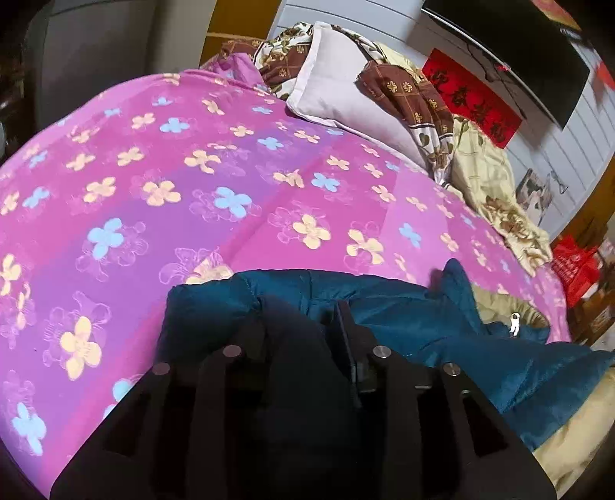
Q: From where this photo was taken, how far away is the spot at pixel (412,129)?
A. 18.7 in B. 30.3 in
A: A
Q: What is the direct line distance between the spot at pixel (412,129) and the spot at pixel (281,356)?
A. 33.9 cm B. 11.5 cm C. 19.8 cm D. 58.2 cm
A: D
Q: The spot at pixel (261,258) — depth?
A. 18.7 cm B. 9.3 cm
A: A
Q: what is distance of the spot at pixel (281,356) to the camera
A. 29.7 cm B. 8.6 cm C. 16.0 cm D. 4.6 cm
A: B
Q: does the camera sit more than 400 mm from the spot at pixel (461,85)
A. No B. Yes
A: B
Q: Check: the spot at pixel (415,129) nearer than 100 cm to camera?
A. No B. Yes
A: B
